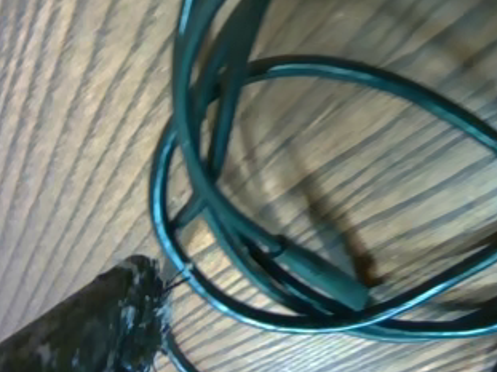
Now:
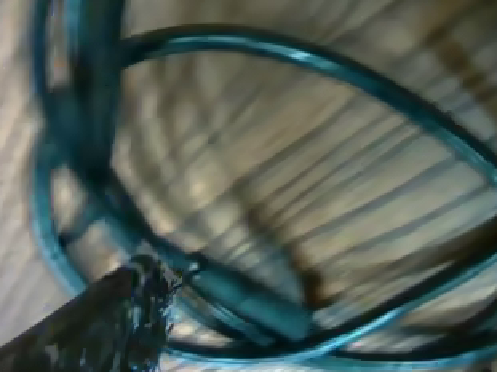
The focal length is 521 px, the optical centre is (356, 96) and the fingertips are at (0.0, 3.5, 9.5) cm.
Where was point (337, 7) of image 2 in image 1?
[395, 37]
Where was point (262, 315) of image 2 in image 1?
[329, 290]
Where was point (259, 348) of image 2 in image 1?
[324, 320]
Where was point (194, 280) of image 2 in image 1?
[274, 260]
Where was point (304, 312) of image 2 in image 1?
[362, 287]
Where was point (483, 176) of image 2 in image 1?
out of view
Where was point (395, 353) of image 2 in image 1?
[438, 325]
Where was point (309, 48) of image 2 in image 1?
[371, 70]
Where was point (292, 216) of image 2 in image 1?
[351, 207]
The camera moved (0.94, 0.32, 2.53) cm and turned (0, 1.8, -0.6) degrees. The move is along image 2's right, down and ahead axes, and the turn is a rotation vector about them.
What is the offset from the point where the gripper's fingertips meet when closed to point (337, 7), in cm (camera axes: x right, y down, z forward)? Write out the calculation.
Match in image 1: (395, 37)
Lens distortion: small
Corrected for the turn = (395, 37) rotated by (0, -1.8, 0.6) degrees = (379, 37)
Parallax in x = 379 - 337 = 42 px
Pixels from centre = 379 - 356 = 23 px
Depth = (focal length × move right - pixels from centre × move ahead) / parallax = (521 × 0.94 - 23 × 2.53) / 42 = (489.74 - 58.19) / 42 = 431.55 / 42 = 10.3 cm
Right of the camera = (x - centre x) × depth / focal length = (337 - 356) × 10.3 / 521 = -0.4 cm
Down from the camera = (y - centre y) × depth / focal length = (7 - 96) × 10.3 / 521 = -1.8 cm
Offset = (right, down, depth) - fingertips = (-0.4, -1.8, 10.3) - (0.0, 3.5, 9.5) = (-0.4, -5.3, 0.8) cm
Between the fingers? no
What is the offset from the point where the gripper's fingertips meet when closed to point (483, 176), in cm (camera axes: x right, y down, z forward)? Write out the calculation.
Match in image 1: out of view, so can't triangulate
Depth by eye ≈ 11.3 cm
Right of the camera = (x - centre x) × depth / focal length = (483 - 356) × 11.3 / 521 = 2.8 cm
Down from the camera = (y - centre y) × depth / focal length = (176 - 96) × 11.3 / 521 = 1.7 cm
Offset = (right, down, depth) - fingertips = (2.8, 1.7, 11.3) - (0.0, 3.5, 9.5) = (2.8, -1.8, 1.8) cm
Between the fingers? no
